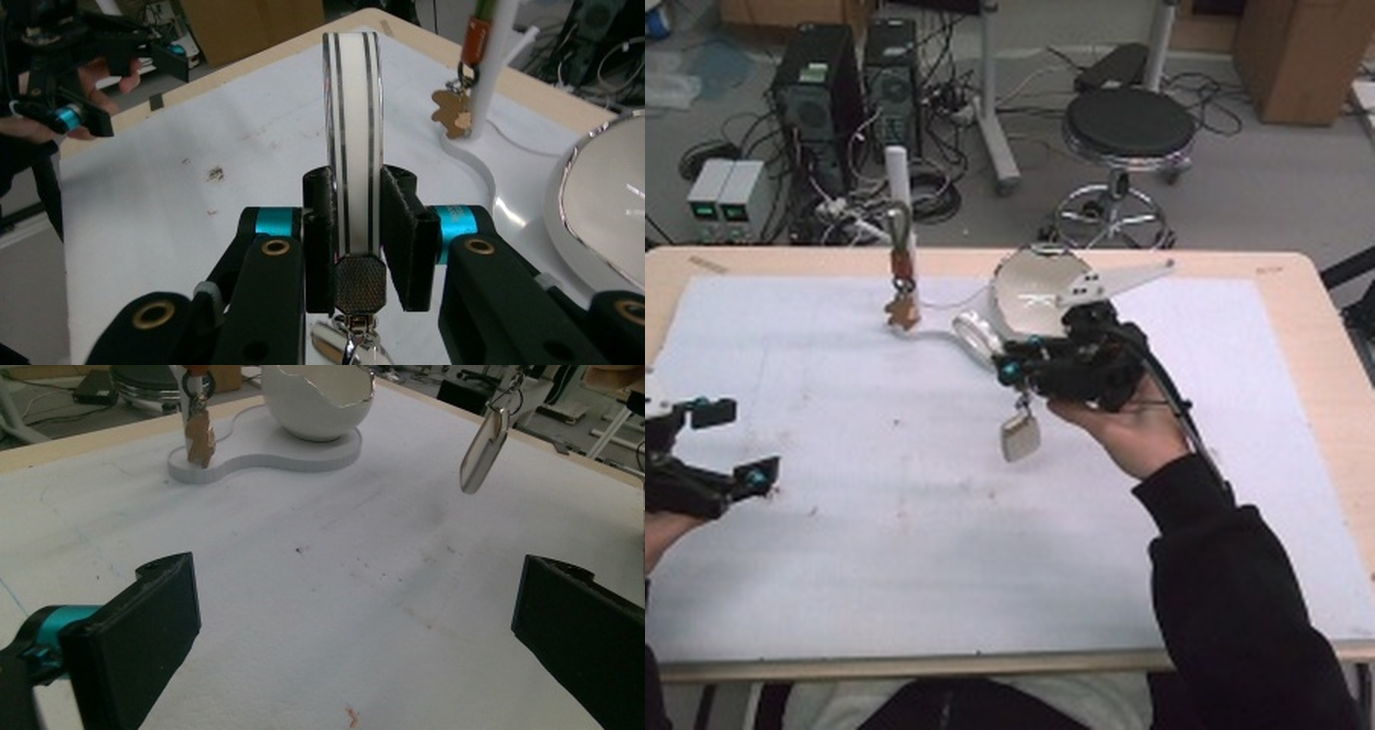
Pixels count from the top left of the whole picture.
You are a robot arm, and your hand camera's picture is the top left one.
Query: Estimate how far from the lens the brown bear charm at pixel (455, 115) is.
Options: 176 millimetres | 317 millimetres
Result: 317 millimetres
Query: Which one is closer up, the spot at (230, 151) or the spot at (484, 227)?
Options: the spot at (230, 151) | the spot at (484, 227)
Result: the spot at (484, 227)
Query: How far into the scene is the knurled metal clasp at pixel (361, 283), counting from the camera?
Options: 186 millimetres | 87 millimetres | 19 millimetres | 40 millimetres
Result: 87 millimetres
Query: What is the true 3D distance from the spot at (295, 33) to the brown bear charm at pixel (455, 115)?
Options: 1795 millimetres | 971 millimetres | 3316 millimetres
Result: 1795 millimetres
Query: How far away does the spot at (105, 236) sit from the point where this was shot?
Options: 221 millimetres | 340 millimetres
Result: 340 millimetres
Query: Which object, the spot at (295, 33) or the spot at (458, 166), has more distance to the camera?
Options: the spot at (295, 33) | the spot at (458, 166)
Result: the spot at (295, 33)
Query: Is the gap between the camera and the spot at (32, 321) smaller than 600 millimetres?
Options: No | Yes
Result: No
